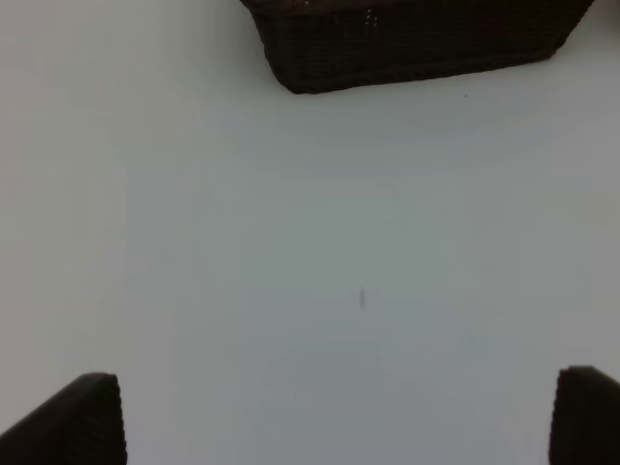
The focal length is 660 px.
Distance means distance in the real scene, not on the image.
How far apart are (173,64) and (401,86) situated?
150mm

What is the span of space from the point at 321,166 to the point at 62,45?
20.0 centimetres

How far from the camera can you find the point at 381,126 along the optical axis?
40.4cm

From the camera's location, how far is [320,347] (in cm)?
32.9

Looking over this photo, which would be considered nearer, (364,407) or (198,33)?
(364,407)

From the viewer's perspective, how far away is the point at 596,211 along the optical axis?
0.37 metres

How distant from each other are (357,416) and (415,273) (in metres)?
0.08

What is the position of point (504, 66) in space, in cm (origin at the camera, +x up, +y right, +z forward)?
(10.5, 12.3, 41.7)

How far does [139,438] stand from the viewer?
0.999 ft

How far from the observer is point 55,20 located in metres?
0.46

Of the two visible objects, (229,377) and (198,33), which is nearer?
(229,377)

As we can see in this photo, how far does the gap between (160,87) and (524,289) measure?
254 millimetres

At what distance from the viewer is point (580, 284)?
34.5cm

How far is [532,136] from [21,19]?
1.148 feet

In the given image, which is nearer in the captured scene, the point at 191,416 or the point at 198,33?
the point at 191,416

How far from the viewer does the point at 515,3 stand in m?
0.35

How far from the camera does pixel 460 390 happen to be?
315mm

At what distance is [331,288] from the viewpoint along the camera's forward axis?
1.135 feet

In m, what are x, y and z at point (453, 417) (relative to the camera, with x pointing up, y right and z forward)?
(-0.086, 0.067, 0.307)

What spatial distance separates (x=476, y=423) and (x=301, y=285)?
0.11 metres

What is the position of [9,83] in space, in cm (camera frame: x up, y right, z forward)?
(9.5, -19.2, 42.6)
